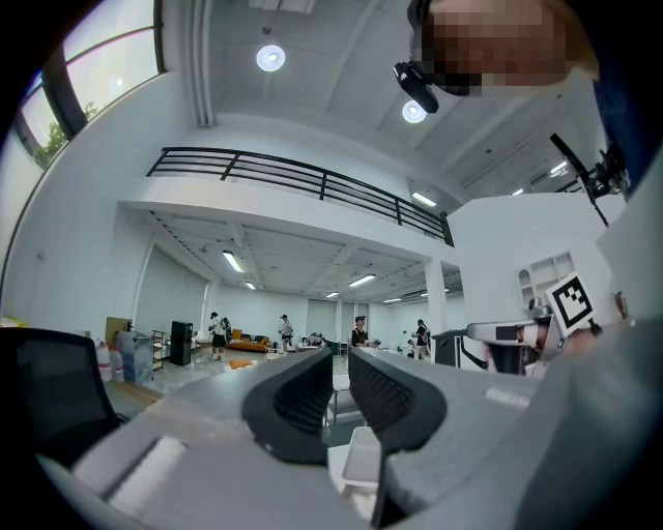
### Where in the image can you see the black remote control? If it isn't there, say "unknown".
unknown

### Could you estimate how far the spot at pixel (202, 301) is from the camera?
Roughly 443cm

### Locate the railed balcony and estimate the distance from the camera (cm). If it isn't there, say "unknown".
(299, 175), 231cm

